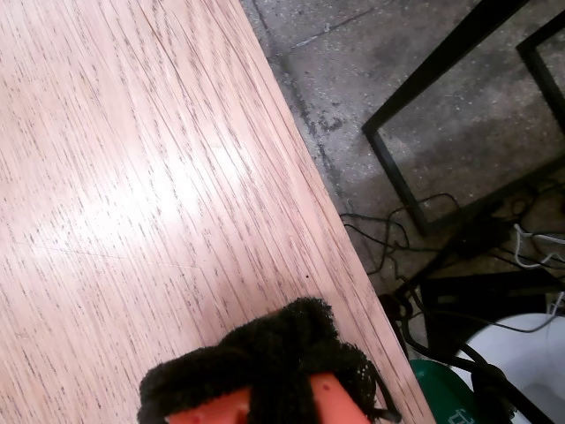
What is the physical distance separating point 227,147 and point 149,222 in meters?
0.04

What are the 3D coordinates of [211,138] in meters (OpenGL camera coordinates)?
(-0.015, 0.024, -0.098)

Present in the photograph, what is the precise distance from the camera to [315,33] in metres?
0.43

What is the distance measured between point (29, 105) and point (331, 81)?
1.339ft

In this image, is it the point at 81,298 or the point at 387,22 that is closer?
the point at 81,298

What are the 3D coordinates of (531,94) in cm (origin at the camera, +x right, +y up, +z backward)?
(38.7, 16.5, -41.6)

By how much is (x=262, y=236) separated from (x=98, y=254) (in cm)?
5.3

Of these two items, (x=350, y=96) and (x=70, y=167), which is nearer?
(x=70, y=167)

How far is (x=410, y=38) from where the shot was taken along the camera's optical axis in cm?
41.8

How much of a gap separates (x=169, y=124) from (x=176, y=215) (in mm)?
29

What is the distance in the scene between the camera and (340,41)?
42.5 centimetres

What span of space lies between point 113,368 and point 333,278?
0.08 meters

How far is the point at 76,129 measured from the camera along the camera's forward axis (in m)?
0.10

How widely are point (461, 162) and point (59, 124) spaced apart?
19.42 inches

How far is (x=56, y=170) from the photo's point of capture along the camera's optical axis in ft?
0.32

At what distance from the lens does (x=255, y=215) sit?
9.6cm

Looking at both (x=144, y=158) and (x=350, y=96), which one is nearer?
(x=144, y=158)

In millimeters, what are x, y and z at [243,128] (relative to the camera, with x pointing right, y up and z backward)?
(-5, 27, -97)

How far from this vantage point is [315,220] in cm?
9.5

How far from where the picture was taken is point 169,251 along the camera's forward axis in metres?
0.10

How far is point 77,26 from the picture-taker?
97 millimetres
